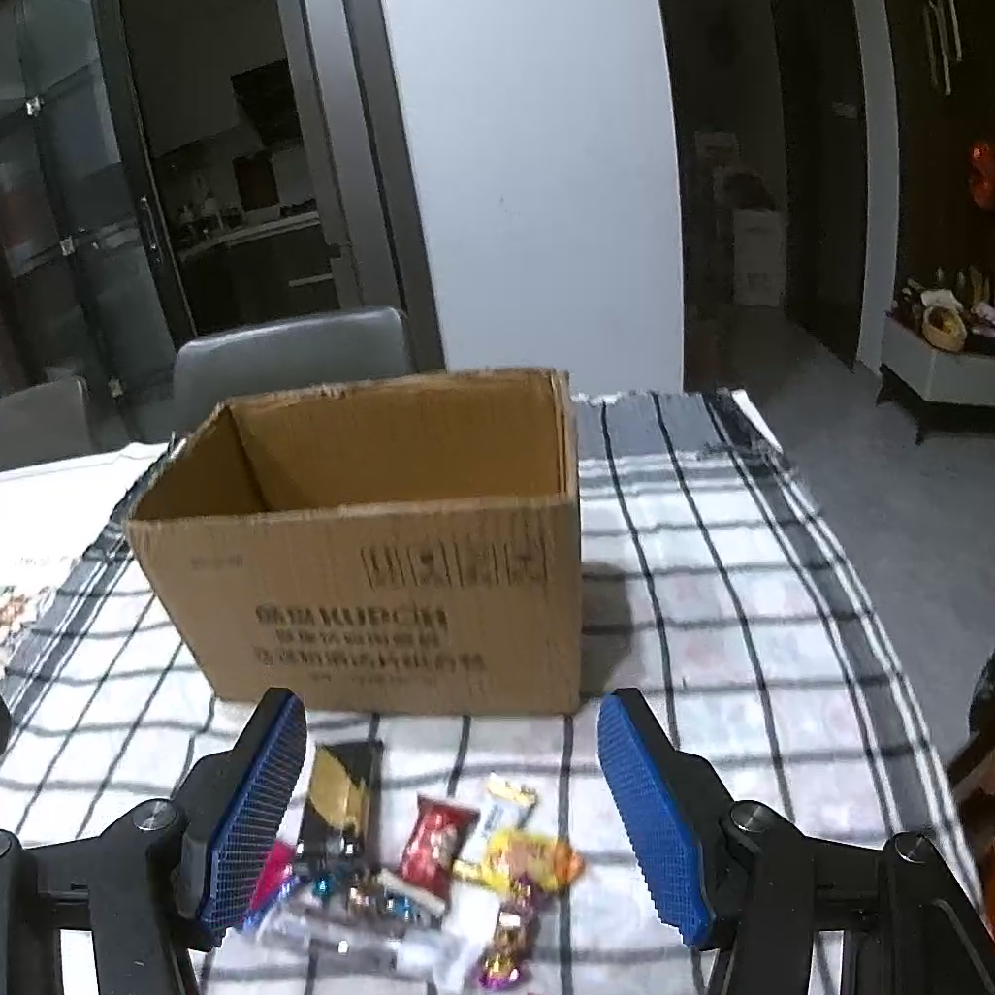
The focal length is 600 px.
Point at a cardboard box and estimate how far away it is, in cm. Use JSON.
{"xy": [385, 587], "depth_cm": 27.8}
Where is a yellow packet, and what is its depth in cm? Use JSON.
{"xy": [529, 857], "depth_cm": 25.1}
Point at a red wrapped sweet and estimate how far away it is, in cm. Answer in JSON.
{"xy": [437, 839], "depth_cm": 26.5}
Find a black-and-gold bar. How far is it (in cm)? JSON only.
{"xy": [337, 794], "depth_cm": 29.1}
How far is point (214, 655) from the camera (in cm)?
33.7
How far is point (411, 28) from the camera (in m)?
0.945
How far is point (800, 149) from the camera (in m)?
2.239
